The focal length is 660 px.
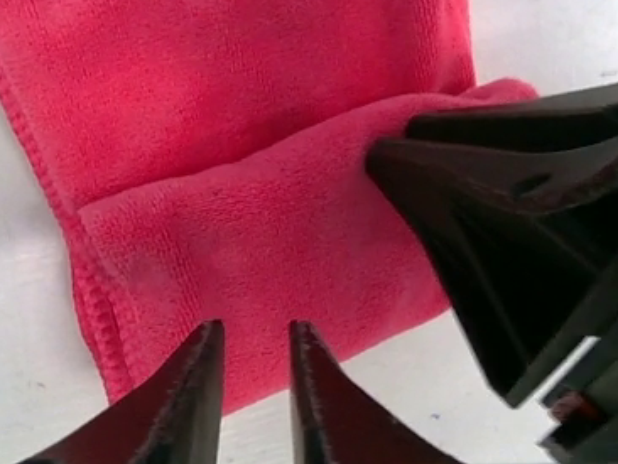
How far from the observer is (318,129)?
0.20 metres

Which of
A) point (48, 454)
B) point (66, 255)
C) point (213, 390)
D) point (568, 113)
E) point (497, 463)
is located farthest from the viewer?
point (497, 463)

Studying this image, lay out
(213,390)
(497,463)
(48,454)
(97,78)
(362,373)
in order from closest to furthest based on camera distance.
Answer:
(48,454), (213,390), (97,78), (362,373), (497,463)

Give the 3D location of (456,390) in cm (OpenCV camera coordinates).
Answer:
(6.7, 7.3, 30.4)

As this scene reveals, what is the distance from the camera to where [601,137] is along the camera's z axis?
14.0 centimetres

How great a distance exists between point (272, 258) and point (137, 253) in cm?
3.9

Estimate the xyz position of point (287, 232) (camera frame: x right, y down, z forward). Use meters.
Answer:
(-0.006, 0.000, 0.194)

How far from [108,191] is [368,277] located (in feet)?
0.27

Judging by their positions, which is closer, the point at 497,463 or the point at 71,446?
the point at 71,446

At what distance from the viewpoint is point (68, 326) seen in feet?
0.69

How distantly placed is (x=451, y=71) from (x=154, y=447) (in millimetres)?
176

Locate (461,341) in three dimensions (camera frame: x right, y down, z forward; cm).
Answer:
(6.8, 4.9, 29.4)

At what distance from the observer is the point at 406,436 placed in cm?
8.4

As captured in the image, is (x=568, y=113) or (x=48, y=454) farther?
(x=568, y=113)

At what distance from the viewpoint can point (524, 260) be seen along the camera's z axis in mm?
152

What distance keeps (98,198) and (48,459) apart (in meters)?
0.12

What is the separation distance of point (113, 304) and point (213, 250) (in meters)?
0.03

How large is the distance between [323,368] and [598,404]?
0.06 m

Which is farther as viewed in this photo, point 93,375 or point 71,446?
point 93,375

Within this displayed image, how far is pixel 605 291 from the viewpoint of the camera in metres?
0.11

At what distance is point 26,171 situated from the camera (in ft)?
0.62

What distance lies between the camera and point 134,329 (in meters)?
0.19

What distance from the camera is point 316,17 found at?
0.652 feet
